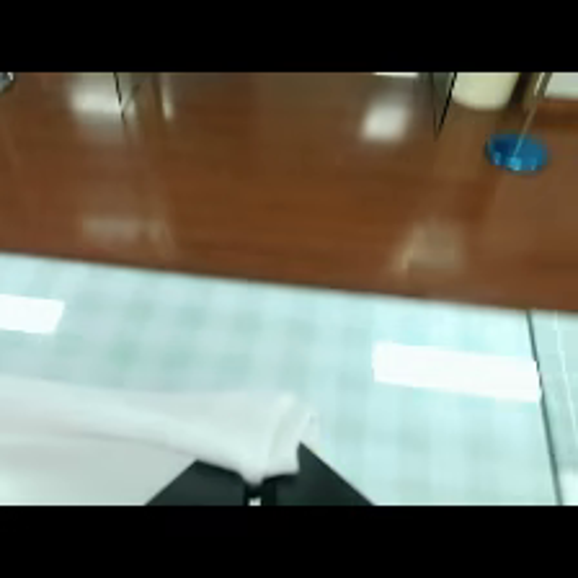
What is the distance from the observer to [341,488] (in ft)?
0.47

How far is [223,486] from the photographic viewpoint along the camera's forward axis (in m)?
0.14

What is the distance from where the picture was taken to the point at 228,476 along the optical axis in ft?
0.48
